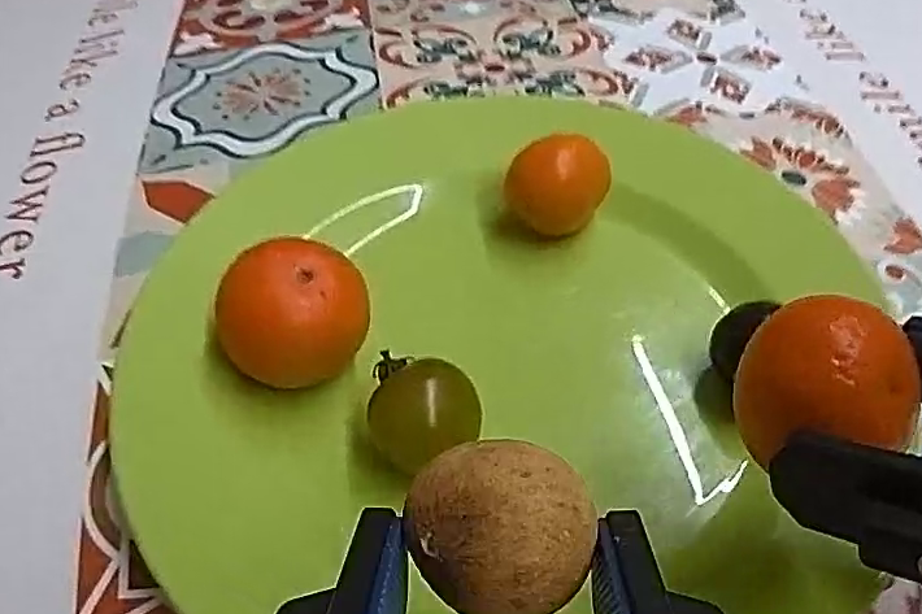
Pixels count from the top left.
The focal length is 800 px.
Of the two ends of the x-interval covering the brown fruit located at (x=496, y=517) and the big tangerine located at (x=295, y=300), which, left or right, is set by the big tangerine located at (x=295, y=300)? left
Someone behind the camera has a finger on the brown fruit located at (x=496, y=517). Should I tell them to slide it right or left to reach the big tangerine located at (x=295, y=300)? left
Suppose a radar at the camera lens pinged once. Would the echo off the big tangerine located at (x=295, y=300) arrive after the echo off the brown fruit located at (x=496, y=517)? yes
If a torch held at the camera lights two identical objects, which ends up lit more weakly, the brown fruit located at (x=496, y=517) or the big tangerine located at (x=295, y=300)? the big tangerine
